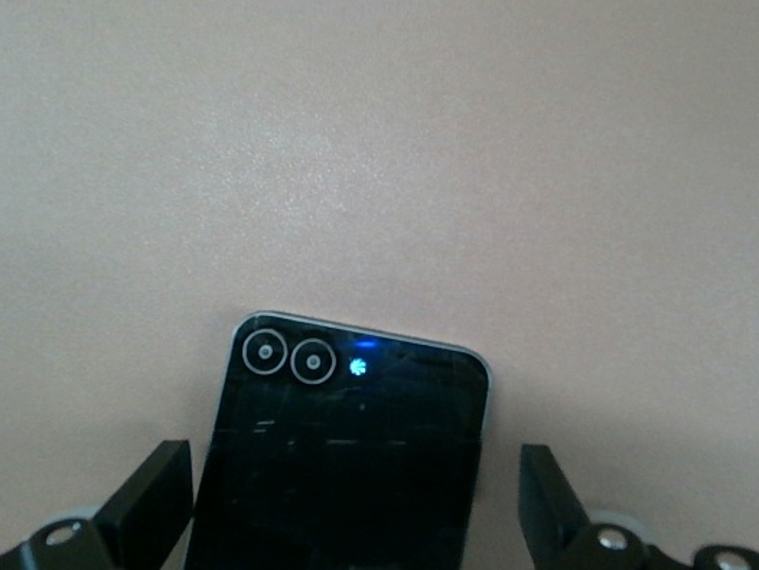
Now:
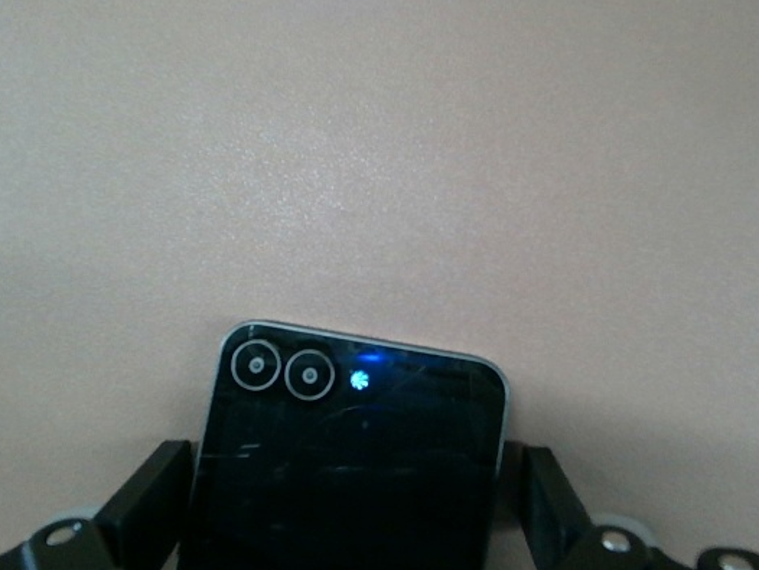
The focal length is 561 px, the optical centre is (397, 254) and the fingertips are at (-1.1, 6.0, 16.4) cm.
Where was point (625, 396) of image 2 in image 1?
[597, 386]
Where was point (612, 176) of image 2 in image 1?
[591, 186]
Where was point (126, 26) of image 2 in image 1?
[146, 36]
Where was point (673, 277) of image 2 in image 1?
[643, 279]
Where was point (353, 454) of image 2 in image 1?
[351, 430]
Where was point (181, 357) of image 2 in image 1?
[194, 343]
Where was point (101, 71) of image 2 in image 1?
[123, 77]
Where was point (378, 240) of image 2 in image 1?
[377, 239]
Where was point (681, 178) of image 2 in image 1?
[654, 189]
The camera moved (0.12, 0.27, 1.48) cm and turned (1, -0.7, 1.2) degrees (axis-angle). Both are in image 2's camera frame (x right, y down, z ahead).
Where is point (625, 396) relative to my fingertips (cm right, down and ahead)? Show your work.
Match in image 1: (597, 386)
Lens distortion: small
Corrected for the turn = (597, 386) rotated by (-1, 0.7, -1.2) degrees = (608, 393)
Parallax in x = 608 - 625 = -17 px
Pixels from centre = 608 - 397 = 211 px
Depth = (focal length × move right - pixels from centre × move ahead) / parallax = (561 × 0.12 - 211 × 1.48) / (-17) = (67.32 - 312.28) / (-17) = -244.96 / (-17) = 14.4 cm
Right of the camera = (x - centre x) × depth / focal length = (625 - 397) × 14.4 / 561 = 5.9 cm
Down from the camera = (y - centre y) × depth / focal length = (396 - 254) × 14.4 / 561 = 3.6 cm
Offset = (right, down, depth) - fingertips = (5.9, 3.6, 14.4) - (-1.1, 6.0, 16.4) = (7.0, -2.4, -2.0) cm
Between the fingers? no
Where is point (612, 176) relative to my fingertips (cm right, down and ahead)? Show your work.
Match in image 1: (591, 186)
Lens distortion: small
Corrected for the turn = (591, 186) rotated by (-1, 0.7, -1.2) degrees = (597, 192)
Parallax in y = 192 - 176 = 16 px
Pixels from centre = 192 - 254 = -62 px
Depth = (focal length × move down - pixels from centre × move ahead) / parallax = (561 × 0.27 - (-62) × 1.48) / 16 = (151.47 - (-91.76)) / 16 = 243.23 / 16 = 15.2 cm
Right of the camera = (x - centre x) × depth / focal length = (612 - 397) × 15.2 / 561 = 5.8 cm
Down from the camera = (y - centre y) × depth / focal length = (176 - 254) × 15.2 / 561 = -2.1 cm
Offset = (right, down, depth) - fingertips = (5.8, -2.1, 15.2) - (-1.1, 6.0, 16.4) = (6.9, -8.1, -1.2) cm
Between the fingers? no
